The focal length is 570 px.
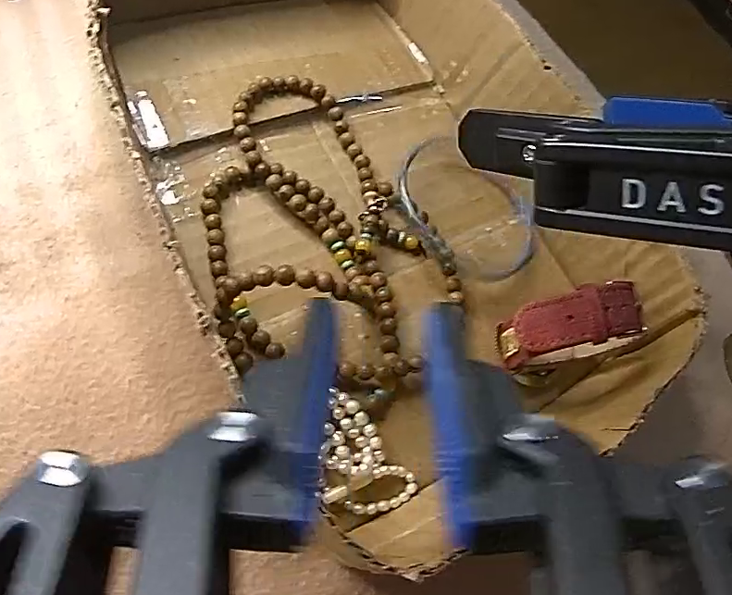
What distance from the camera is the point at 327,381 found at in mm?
99

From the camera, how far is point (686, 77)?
99.4 cm

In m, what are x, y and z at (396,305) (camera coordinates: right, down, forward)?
(0.012, 0.003, 0.221)

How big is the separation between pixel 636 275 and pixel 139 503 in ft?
0.702

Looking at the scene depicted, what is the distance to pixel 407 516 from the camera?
0.605 ft

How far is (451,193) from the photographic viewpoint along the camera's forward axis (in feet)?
0.830

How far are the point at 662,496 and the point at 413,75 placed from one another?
24.6cm

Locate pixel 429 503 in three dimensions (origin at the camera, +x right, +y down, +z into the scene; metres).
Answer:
(0.021, 0.072, 0.188)

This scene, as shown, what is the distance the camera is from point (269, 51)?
0.249 meters

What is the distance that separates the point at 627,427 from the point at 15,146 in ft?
0.826

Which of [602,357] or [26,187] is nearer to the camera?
[26,187]

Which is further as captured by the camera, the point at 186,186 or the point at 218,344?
the point at 186,186

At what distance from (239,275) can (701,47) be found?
134.7 centimetres

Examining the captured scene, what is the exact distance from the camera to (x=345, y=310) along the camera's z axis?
0.705 ft

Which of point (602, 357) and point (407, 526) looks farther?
point (602, 357)

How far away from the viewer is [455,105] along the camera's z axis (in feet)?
0.893

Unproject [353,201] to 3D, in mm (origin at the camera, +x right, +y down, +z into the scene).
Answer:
(-5, -40, 235)

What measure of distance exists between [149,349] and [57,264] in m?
0.048

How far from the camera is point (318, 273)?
21.7 cm

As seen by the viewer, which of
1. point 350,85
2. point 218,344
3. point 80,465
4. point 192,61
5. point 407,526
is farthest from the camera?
point 350,85

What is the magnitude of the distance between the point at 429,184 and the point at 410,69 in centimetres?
6.8

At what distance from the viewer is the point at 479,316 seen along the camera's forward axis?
0.230 m

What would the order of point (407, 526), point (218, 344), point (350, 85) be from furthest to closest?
point (350, 85) → point (407, 526) → point (218, 344)
